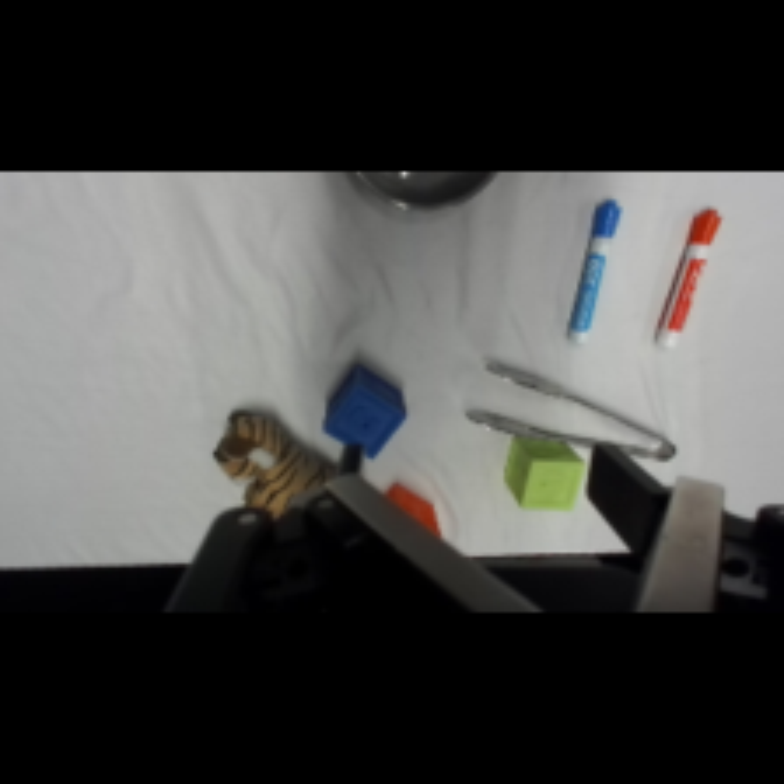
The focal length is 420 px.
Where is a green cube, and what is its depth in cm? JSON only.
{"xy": [544, 474], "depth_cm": 41.8}
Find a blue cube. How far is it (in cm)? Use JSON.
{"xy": [365, 411], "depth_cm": 38.3}
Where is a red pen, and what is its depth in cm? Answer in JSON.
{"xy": [687, 274], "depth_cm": 39.2}
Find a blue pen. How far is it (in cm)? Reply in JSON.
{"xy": [593, 267], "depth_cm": 38.8}
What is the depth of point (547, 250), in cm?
38.7
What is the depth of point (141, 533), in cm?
46.9
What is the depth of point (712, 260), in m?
0.402
